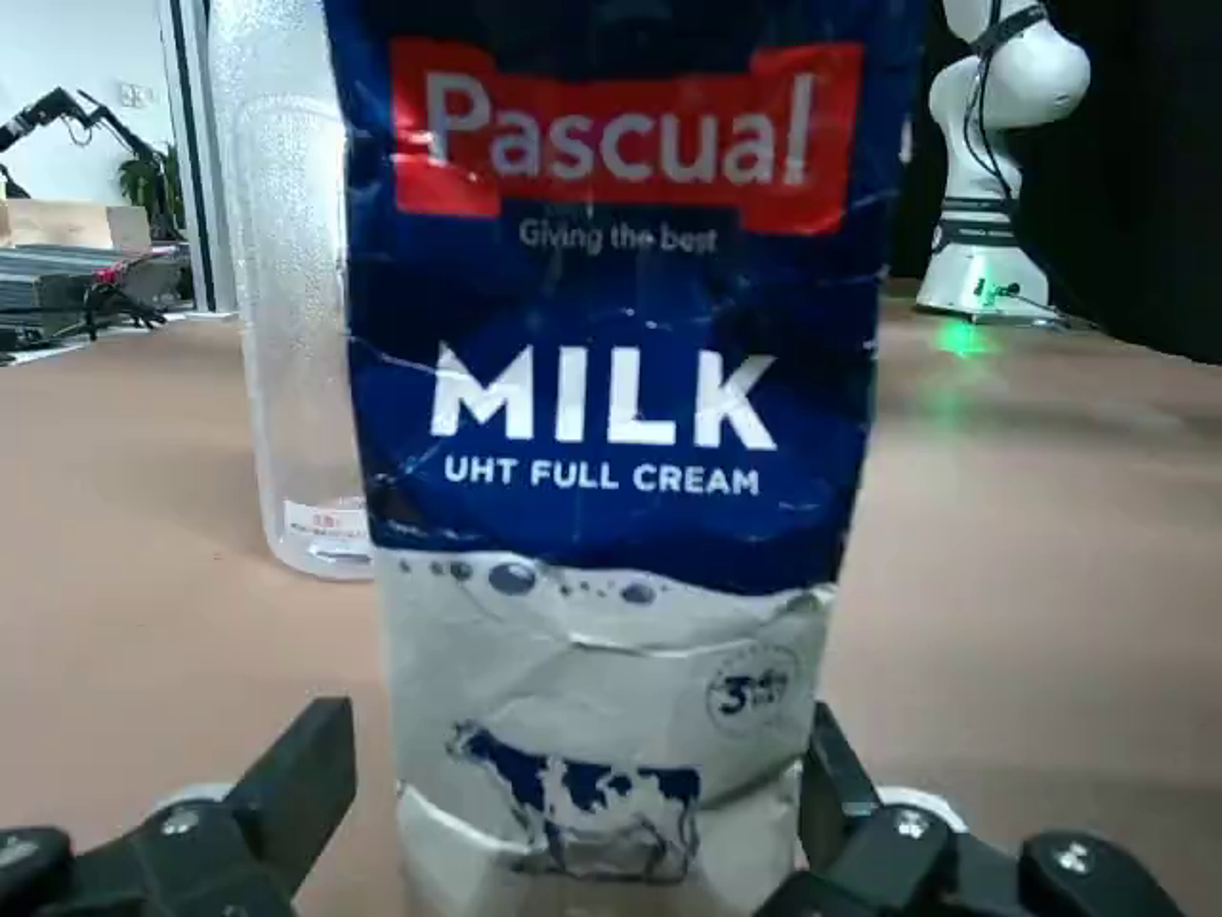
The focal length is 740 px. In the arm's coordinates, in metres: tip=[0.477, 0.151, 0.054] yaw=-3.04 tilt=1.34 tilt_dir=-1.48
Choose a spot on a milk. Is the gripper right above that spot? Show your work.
Milk: pixel (602, 470)
Where the gripper would land: (572, 900)
Error right in the image ≈ 0.005 m
Error up in the image ≈ -0.039 m (as if seen from straight overhead; perspective puts the point's pixel above the landing spot)
Image right, in the arm's axes = (cos(yaw), sin(yaw)) = (cos(-3.04), sin(-3.04)) = (-0.995, -0.101)
Image up, in the arm's axes = (-sin(yaw), cos(yaw)) = (0.101, -0.995)
Move = error right · image right + error up · image up = 0.005 · (-0.995, -0.101) + (-0.039) · (0.101, -0.995) = (-0.009, 0.038) m
Target = tip + move = (0.477, 0.151) + (-0.009, 0.038) = (0.468, 0.189) m
Length of the move = √((-0.009)² + 0.038²) = 0.039 m
Lined up (within 0.02 m)? 0.039 ≥ 0.02, so no
